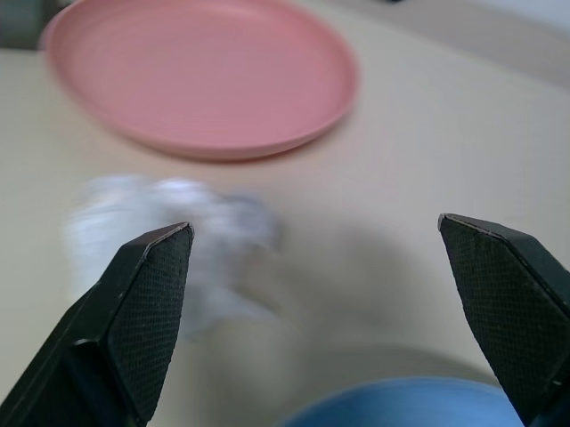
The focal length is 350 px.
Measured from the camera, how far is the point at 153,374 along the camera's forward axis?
0.072 m

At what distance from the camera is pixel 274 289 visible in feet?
0.512

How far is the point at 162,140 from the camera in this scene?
0.181 meters

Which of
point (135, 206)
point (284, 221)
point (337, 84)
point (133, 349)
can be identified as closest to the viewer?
point (133, 349)

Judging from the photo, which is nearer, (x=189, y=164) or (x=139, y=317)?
(x=139, y=317)

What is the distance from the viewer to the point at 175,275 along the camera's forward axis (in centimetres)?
8.7

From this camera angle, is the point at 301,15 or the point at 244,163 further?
the point at 301,15

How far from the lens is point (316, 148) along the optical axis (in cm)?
22.5

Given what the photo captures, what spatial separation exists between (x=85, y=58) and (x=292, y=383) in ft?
0.784

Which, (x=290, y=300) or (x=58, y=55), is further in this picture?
(x=58, y=55)

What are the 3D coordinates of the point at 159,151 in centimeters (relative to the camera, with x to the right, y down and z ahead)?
(-6.8, -3.4, 19.6)

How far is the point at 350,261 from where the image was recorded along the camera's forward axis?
0.170 m

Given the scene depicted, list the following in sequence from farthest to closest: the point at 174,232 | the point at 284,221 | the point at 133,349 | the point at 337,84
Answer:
the point at 337,84
the point at 284,221
the point at 174,232
the point at 133,349

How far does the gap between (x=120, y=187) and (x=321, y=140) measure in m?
0.136

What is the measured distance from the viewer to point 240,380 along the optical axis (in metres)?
0.124

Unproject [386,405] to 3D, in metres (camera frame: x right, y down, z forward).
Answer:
(0.037, 0.066, 0.120)

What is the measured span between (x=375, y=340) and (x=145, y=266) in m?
0.109

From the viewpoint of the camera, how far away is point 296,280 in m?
0.161

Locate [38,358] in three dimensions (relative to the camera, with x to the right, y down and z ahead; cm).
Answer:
(-3.9, 2.4, 5.6)

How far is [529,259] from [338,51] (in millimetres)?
247

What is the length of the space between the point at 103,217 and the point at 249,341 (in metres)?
0.072

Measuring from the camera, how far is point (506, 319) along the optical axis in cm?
7.2

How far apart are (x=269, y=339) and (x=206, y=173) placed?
96 mm
